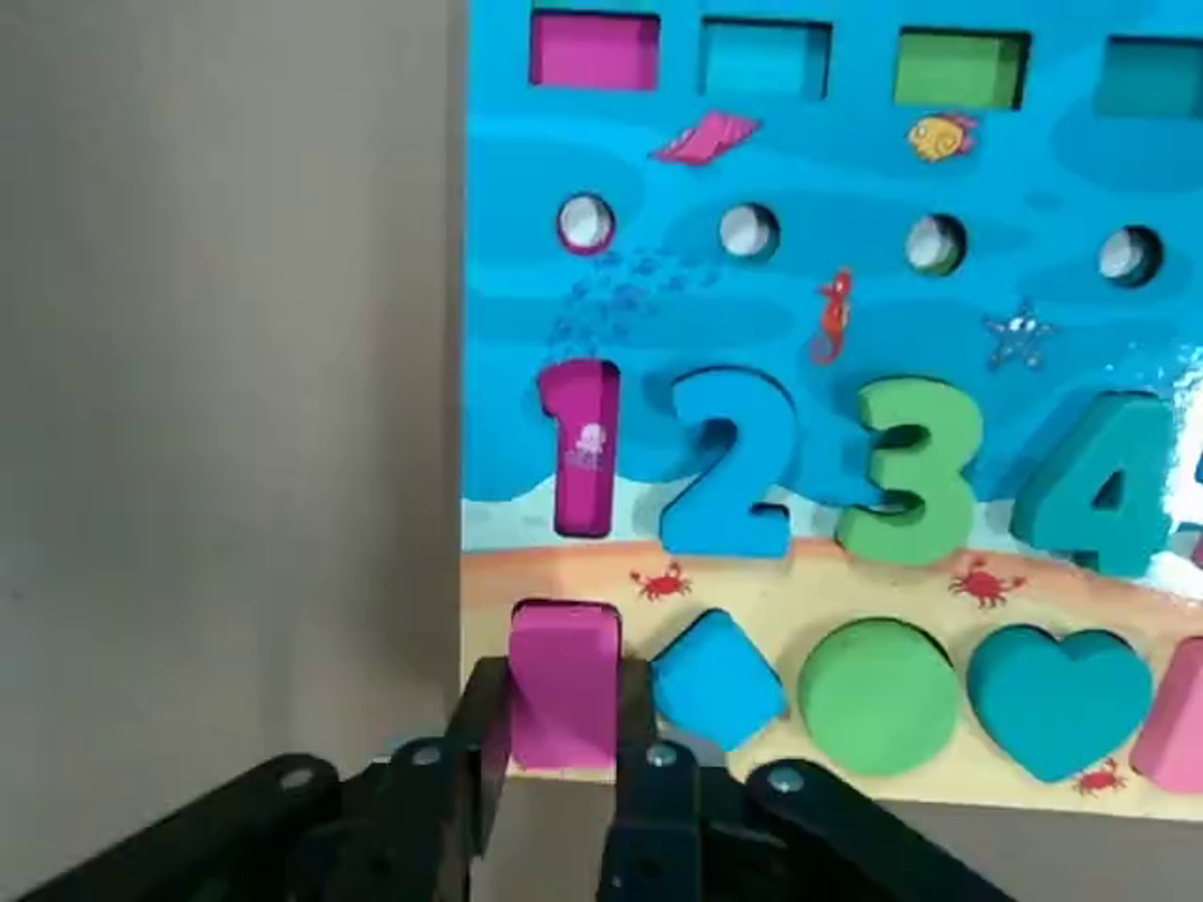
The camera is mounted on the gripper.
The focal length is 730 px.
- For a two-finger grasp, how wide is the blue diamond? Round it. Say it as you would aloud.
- Three centimetres.
